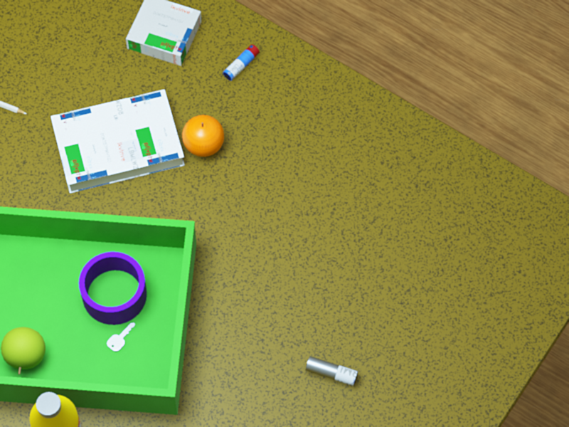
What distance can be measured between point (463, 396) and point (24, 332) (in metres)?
0.61

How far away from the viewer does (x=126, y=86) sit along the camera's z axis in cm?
239.1

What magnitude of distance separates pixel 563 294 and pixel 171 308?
0.56m

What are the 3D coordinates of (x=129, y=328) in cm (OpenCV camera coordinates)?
(-21.8, 16.1, 221.3)

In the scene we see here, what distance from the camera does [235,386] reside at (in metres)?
2.18

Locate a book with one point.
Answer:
(117, 141)

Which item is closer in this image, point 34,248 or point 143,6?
point 34,248

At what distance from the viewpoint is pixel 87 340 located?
7.242ft

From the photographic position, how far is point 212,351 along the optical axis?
2.21 m

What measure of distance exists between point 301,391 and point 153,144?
0.43 meters

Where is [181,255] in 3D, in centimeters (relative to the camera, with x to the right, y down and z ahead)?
(-14.9, 6.0, 226.6)

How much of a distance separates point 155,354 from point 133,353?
3.1 cm

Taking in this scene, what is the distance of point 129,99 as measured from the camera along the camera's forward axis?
2.35 meters

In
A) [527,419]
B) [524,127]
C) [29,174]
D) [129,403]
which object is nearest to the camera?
[129,403]

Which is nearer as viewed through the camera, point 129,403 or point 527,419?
point 129,403

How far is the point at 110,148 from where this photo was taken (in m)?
2.31

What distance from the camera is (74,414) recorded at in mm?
2026

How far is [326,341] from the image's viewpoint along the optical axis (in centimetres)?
221.5
